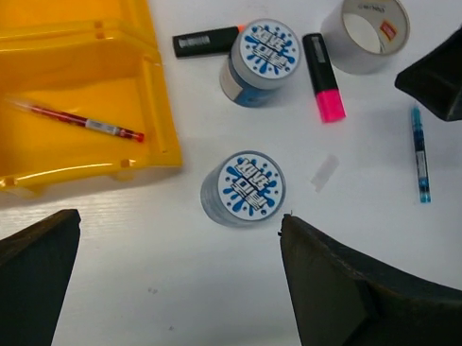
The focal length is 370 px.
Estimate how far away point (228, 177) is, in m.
0.318
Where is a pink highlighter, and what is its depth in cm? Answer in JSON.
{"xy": [323, 81], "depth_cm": 41.1}
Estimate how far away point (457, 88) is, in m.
0.267
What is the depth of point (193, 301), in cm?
36.5
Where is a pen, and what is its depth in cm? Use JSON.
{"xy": [416, 116], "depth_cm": 43.7}
